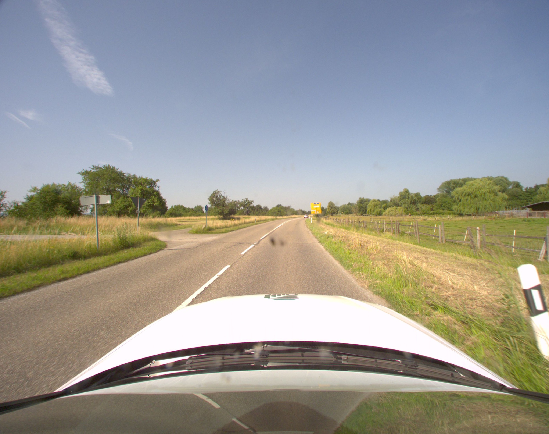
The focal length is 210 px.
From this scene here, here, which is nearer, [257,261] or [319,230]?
[257,261]

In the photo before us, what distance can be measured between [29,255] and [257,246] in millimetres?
7477

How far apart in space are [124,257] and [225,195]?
1733 inches

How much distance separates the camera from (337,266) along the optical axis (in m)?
6.36

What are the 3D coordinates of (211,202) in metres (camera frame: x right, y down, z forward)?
(-16.08, -3.10, 49.11)

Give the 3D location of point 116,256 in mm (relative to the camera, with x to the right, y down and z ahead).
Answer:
(-5740, 1412, 7288)

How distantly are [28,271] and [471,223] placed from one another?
206ft

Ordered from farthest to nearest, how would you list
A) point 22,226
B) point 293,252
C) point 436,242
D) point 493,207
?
point 493,207 → point 22,226 → point 436,242 → point 293,252

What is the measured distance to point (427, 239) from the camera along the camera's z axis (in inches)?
643

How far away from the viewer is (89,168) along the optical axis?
5372cm

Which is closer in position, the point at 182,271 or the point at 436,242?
the point at 182,271

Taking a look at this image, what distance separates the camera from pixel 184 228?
24.9 m

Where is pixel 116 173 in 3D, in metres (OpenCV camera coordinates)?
(-43.02, -11.19, 54.52)

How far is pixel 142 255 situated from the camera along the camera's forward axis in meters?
7.87

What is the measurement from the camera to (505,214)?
2077 inches

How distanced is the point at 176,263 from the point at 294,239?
8388mm

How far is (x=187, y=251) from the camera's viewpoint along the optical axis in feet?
30.2

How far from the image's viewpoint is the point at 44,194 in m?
24.9

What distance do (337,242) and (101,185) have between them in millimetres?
62559

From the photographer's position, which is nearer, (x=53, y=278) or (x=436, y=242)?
(x=53, y=278)

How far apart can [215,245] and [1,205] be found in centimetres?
2833

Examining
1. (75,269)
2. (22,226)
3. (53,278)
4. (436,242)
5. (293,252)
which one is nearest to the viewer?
(53,278)

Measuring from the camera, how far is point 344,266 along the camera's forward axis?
615 cm
